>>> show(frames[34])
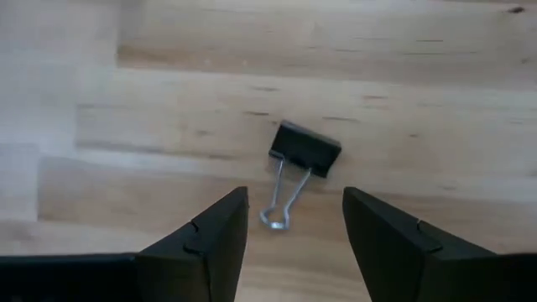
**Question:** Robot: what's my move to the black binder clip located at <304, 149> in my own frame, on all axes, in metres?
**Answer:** 0.006 to the right, 0.006 up, 0.038 forward

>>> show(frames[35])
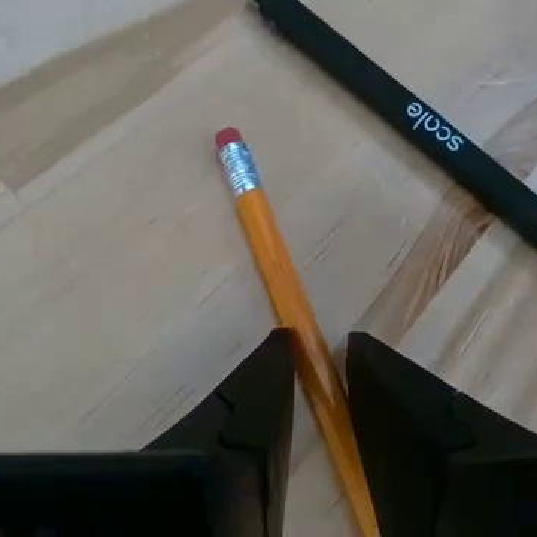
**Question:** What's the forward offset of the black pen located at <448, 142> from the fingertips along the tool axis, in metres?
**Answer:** 0.013

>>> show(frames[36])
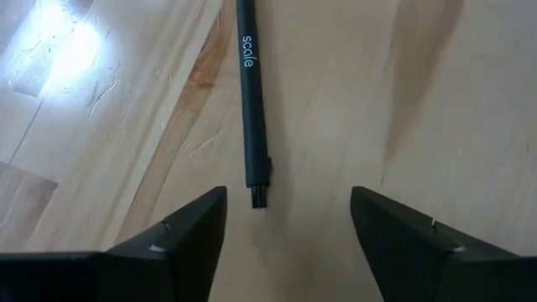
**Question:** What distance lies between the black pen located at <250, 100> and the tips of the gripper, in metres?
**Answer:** 0.054

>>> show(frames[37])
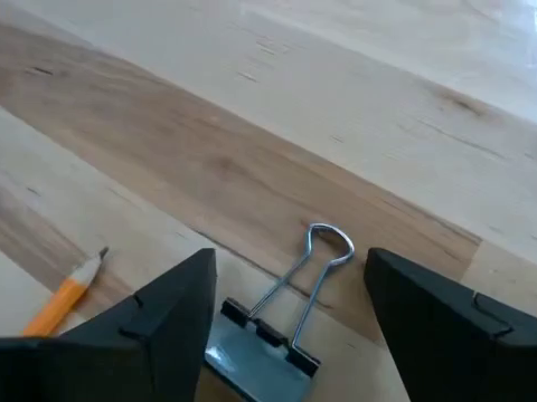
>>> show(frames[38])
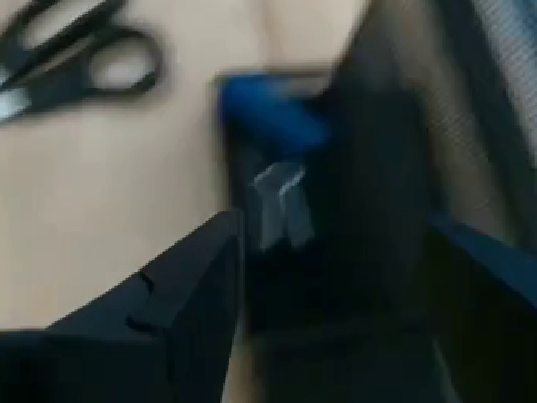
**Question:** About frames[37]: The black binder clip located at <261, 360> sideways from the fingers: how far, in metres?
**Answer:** 0.011 to the left

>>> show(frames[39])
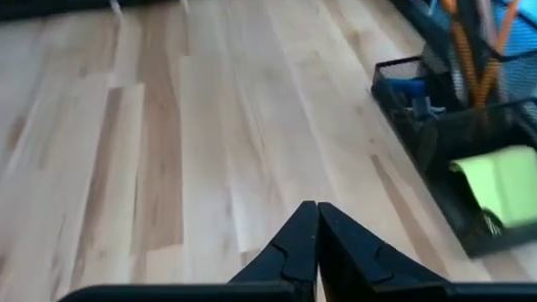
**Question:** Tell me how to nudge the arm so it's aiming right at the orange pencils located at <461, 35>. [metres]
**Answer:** 0.143 to the right, 0.057 up

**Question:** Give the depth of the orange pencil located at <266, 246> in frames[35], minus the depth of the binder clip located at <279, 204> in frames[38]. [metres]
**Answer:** -0.129

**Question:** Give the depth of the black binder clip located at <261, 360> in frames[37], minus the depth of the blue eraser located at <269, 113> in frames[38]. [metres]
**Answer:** -0.117

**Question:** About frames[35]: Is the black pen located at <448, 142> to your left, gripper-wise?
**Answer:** No

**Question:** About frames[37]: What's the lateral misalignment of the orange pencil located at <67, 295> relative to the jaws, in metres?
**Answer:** 0.067 to the left

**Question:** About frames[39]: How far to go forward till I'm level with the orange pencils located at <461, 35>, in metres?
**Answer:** 0.217

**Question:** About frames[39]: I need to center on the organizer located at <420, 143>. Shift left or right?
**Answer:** right

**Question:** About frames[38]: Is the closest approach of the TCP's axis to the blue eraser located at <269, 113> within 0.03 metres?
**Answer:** Yes

